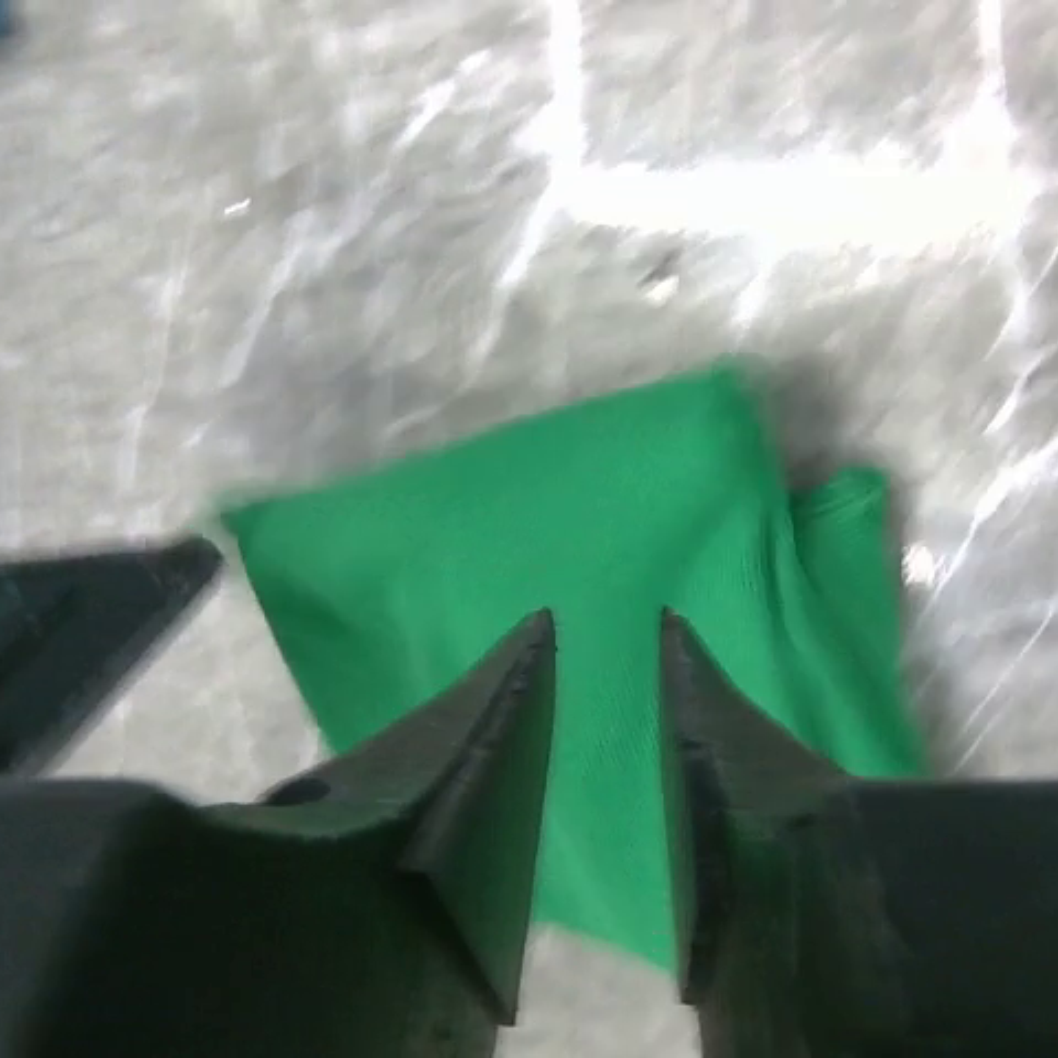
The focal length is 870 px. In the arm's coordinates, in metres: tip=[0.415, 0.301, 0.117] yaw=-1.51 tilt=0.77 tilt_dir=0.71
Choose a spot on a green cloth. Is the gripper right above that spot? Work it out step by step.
Green cloth: pixel (613, 508)
Going straight down, the gripper lands at: (770, 524)
Offset right in the picture ≈ -0.041 m
Offset up in the picture ≈ -0.001 m
Picture right, in the arm's axes = (cos(yaw), sin(yaw)) = (cos(-1.51), sin(-1.51)) = (0.061, -0.998)
Picture up, in the arm's axes = (-sin(yaw), cos(yaw)) = (0.998, 0.061)
Move = offset right × picture right + offset up × picture up = -0.041 × (0.061, -0.998) + (-0.001) × (0.998, 0.061) = (-0.003, 0.041) m
Goal = tip + move = (0.415, 0.301) + (-0.003, 0.041) = (0.412, 0.342) m
Distance to move = √((-0.003)² + 0.041²) = 0.041 m
Lined up (within 0.02 m)? 0.041 ≥ 0.02, so no
